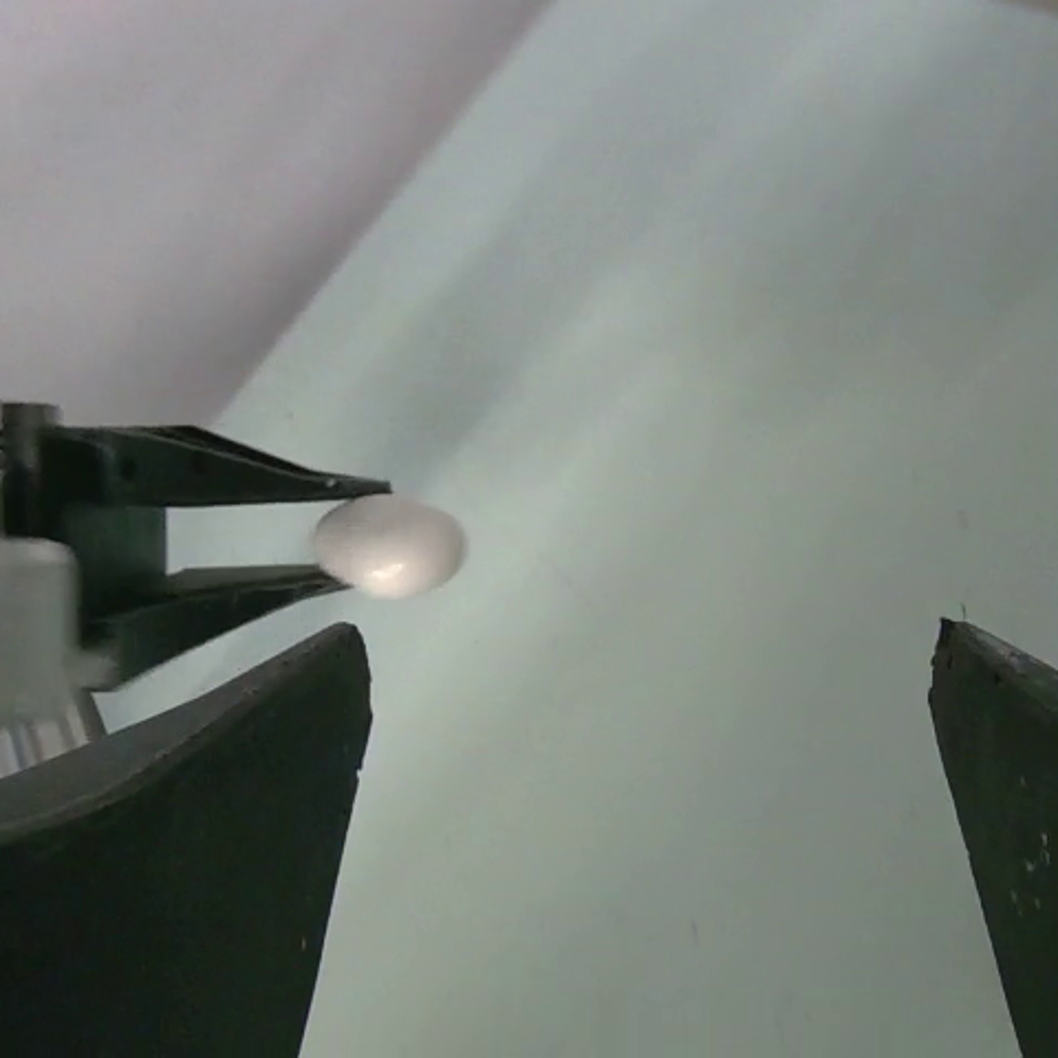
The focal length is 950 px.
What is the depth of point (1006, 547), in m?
0.402
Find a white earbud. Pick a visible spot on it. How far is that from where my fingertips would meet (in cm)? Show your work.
Where the fingertips would meet: pixel (650, 642), depth ≈ 14.9 cm
White earbud: pixel (389, 541), depth ≈ 31.4 cm
Ahead = object depth - fingertip depth = 31.4 - 14.9 = 16.5 cm
Right of the fingertips ≈ -8.7 cm
Down from the fingertips ≈ -1.4 cm
Distance = √(ahead² + right² + down²) = √(16.5² + (-8.7)² + (-1.4)²) = 18.7 cm
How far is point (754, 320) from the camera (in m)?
0.514
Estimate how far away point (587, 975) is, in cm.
42.4
